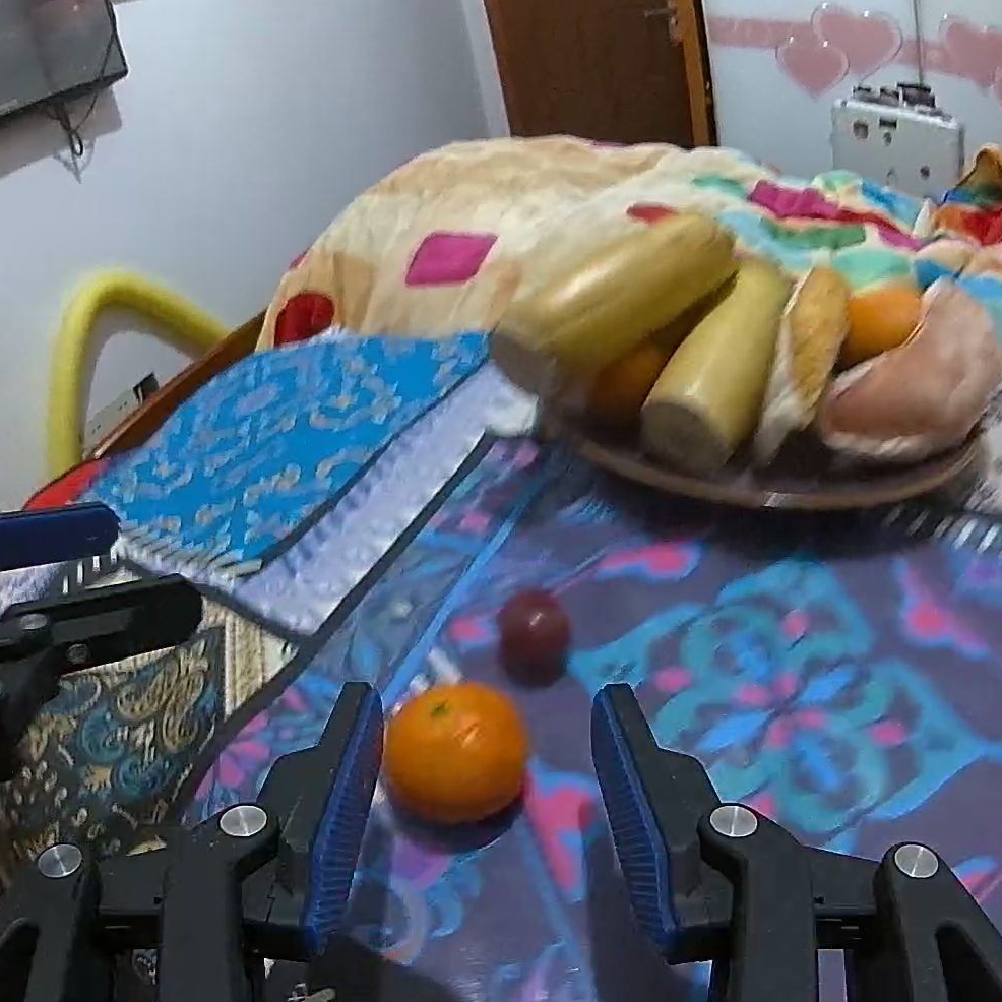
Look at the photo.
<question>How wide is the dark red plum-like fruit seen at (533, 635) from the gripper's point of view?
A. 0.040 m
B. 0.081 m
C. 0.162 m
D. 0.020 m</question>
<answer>D.</answer>
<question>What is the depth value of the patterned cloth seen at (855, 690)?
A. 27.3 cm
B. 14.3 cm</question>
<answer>B.</answer>
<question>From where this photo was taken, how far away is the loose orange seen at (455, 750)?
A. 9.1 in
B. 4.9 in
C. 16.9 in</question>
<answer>B.</answer>
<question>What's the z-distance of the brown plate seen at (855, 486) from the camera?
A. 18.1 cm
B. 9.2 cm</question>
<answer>A.</answer>
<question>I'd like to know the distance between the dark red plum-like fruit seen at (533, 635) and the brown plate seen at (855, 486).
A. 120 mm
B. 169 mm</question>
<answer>A.</answer>
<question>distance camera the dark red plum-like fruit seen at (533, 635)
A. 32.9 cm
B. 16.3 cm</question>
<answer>B.</answer>
